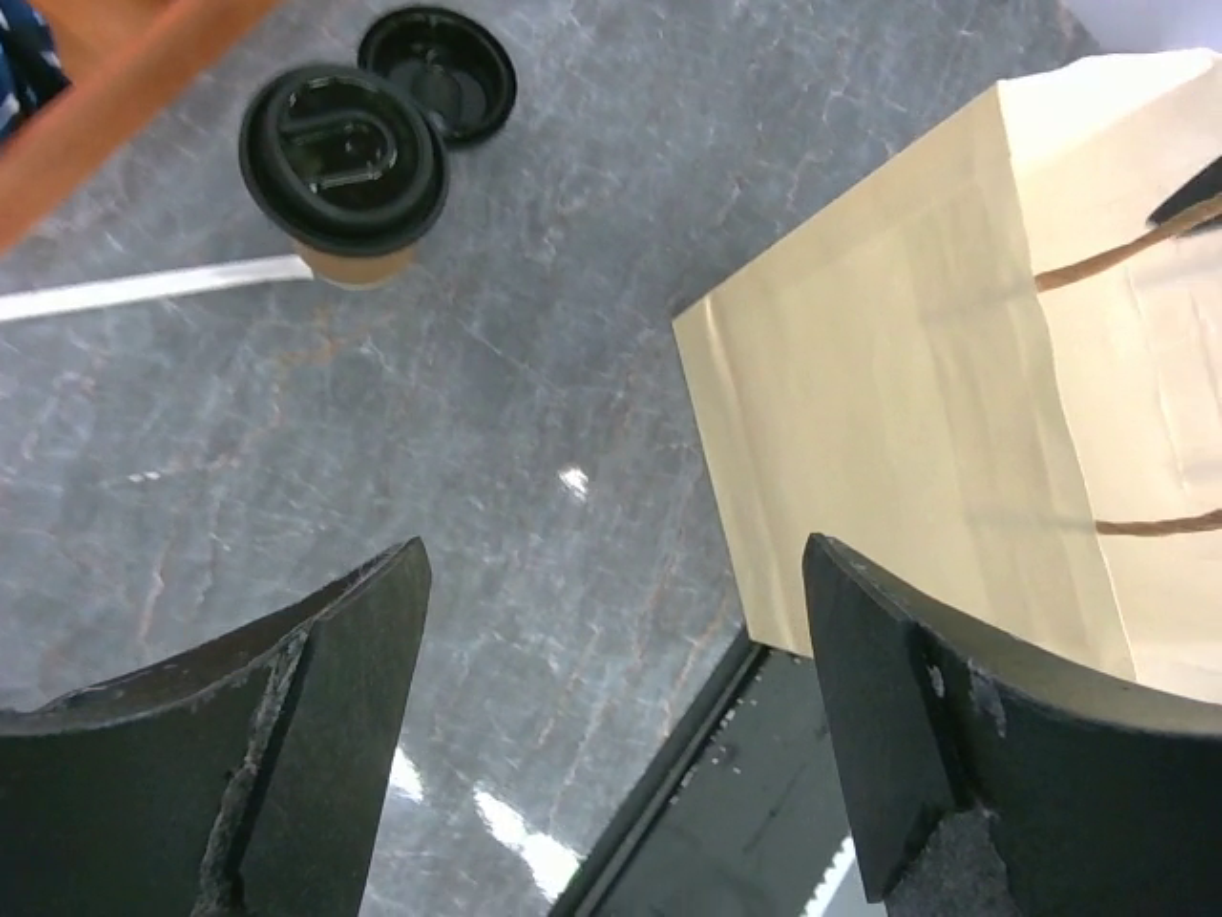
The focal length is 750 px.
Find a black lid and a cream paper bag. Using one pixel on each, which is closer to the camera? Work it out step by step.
Black lid: pixel (340, 157), depth: about 32.5 cm
Cream paper bag: pixel (913, 405), depth: about 28.2 cm
Comparison: 28.2 < 32.5
Closer: cream paper bag
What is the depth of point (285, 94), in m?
0.315
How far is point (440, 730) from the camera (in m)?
0.413
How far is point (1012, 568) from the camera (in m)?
0.252
